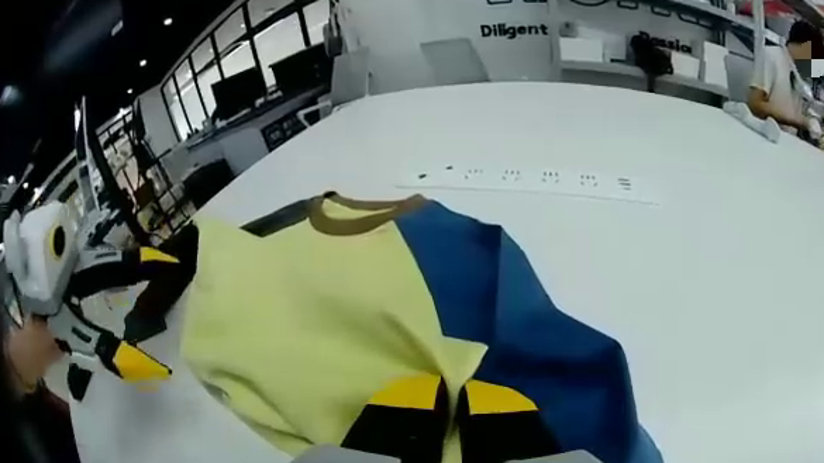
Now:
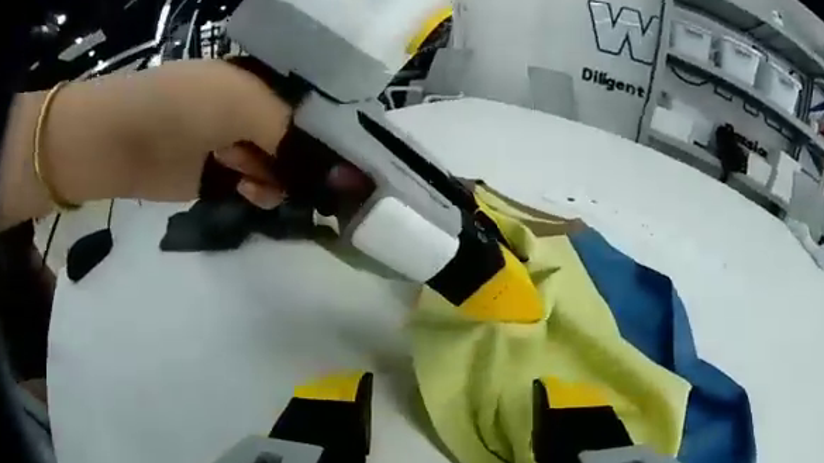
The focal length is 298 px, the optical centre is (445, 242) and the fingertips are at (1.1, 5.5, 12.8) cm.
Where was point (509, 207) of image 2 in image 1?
[349, 211]
